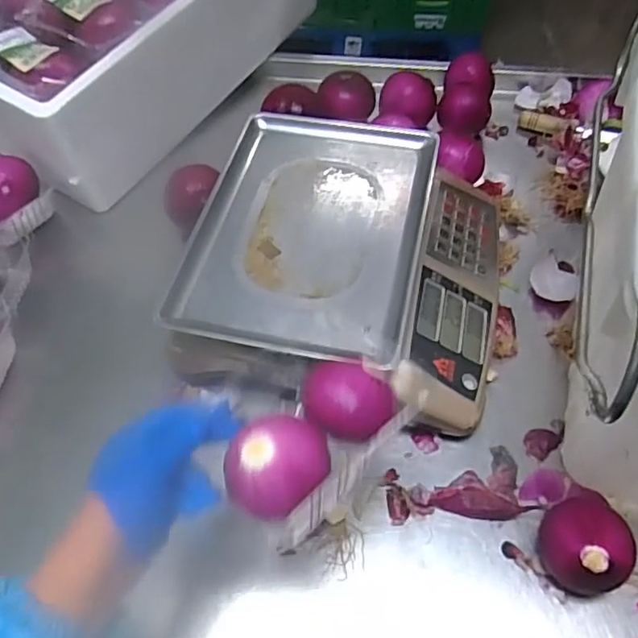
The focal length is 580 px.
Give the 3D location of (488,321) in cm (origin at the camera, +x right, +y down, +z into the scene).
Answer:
(19.2, 0.2, 65.9)

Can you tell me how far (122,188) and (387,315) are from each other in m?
0.461

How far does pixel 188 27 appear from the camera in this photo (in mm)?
752

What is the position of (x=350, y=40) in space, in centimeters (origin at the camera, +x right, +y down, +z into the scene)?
(11.0, -99.0, 206.5)

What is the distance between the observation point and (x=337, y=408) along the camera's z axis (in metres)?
0.420

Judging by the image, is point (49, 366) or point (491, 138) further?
point (491, 138)

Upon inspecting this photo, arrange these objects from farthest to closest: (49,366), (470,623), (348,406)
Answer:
(49,366), (470,623), (348,406)

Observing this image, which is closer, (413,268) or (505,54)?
(413,268)

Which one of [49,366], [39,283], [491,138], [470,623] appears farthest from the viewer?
[491,138]

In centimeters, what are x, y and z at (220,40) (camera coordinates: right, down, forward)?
(-13.8, -38.9, 81.2)

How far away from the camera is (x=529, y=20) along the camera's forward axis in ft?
6.837

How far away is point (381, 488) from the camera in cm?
57.9

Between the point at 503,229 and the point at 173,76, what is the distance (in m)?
0.487

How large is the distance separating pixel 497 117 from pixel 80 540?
2.647ft

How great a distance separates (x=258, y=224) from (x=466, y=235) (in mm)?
246

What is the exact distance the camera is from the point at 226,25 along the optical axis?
803mm

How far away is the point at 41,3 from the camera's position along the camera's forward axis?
2.402 ft

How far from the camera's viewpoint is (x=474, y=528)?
0.562 meters

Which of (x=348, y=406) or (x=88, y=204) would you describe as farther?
(x=88, y=204)

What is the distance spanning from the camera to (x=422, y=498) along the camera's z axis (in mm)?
571

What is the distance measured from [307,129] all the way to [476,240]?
9.86 inches

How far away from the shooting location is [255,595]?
0.524 meters

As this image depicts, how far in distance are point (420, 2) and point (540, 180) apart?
4.602 feet
